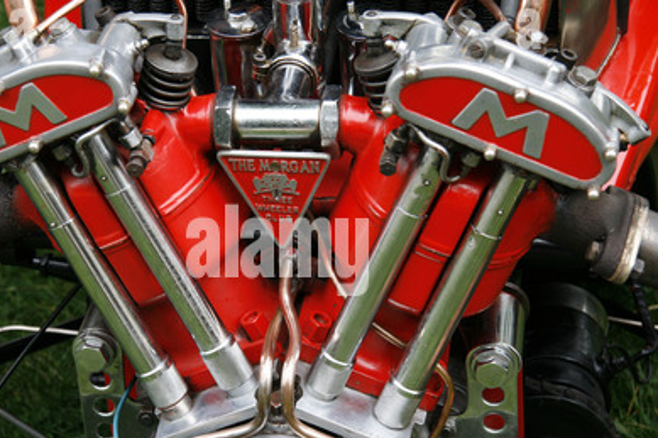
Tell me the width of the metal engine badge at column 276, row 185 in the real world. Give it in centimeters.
I'd put it at 8 centimeters.

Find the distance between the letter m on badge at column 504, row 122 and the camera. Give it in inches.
Maybe 46 inches.

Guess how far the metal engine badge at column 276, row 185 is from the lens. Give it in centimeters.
Its depth is about 127 centimeters.

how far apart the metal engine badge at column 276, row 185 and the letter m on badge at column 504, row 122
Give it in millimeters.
Estimated: 192 millimeters.

